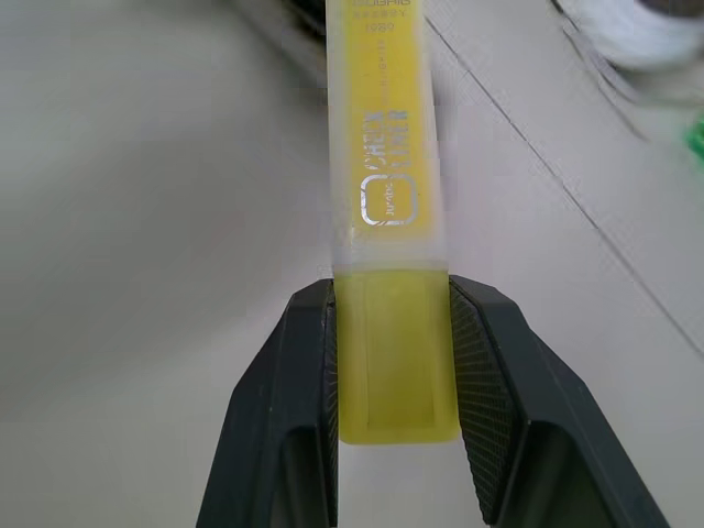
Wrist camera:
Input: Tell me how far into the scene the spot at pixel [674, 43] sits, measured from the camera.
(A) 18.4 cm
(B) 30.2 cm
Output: (B)
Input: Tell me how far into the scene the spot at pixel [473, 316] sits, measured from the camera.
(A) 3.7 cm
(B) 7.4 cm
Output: (B)
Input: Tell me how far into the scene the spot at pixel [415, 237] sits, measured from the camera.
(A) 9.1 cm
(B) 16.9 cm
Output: (A)
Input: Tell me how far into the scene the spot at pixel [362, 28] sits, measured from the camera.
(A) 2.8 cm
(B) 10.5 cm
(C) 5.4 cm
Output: (B)
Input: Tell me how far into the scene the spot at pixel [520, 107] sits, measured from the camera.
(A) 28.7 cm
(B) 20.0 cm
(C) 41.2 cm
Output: (A)
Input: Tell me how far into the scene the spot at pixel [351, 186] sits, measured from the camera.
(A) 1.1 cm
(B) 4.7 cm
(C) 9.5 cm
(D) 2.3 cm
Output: (C)
